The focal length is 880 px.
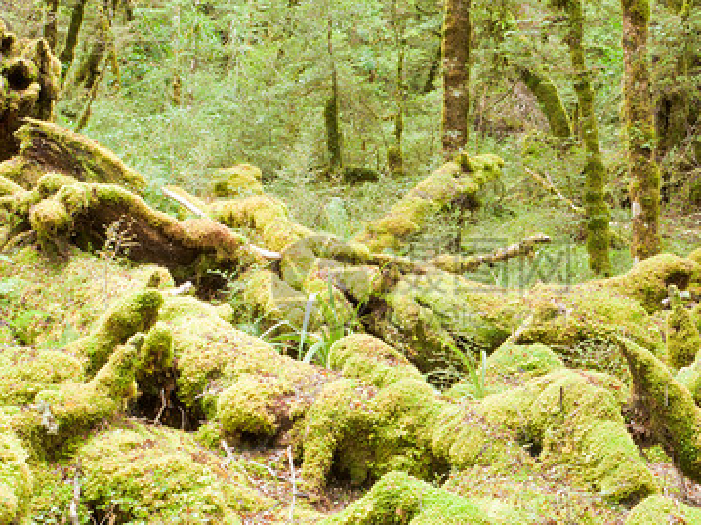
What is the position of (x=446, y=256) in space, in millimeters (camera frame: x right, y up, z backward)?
(1096, 61, -9862)

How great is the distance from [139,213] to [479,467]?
16.4 ft

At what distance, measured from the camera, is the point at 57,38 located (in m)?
14.7

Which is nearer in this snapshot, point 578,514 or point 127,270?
point 578,514

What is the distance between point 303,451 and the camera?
5.54 meters

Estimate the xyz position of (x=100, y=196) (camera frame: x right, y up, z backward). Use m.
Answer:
(-2.36, 0.63, -8.67)

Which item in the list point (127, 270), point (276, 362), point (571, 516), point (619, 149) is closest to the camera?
point (571, 516)

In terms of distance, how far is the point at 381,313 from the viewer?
8.06 meters

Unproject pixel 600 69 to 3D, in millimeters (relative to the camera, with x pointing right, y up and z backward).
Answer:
(3902, 2996, -13481)

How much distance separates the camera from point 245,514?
4844 millimetres

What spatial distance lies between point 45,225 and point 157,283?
175cm

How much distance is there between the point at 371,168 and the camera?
15.1 meters

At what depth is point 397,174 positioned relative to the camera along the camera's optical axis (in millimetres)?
14724

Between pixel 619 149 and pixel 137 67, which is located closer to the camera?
pixel 619 149

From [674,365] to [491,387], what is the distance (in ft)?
8.80

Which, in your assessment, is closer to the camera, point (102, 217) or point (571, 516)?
point (571, 516)

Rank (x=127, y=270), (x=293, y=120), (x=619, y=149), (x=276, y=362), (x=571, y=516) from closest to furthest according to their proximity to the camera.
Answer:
(x=571, y=516)
(x=276, y=362)
(x=127, y=270)
(x=619, y=149)
(x=293, y=120)

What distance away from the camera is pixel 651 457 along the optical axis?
616 cm

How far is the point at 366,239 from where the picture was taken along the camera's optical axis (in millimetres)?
10491

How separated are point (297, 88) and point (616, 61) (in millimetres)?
5683

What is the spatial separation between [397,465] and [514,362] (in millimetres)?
2198

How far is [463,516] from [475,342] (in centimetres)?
546

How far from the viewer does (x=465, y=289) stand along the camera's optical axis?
8.91 metres
